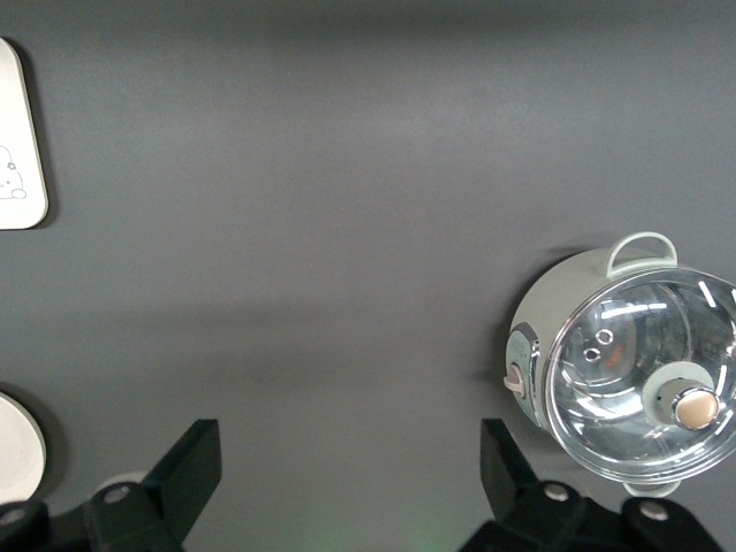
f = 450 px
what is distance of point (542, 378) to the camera 45.9 cm
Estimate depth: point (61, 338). 58.1 cm
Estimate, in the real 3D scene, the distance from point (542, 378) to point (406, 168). 28.2 cm
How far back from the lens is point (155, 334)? 58.0 cm
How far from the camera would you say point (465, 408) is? 60.6 cm
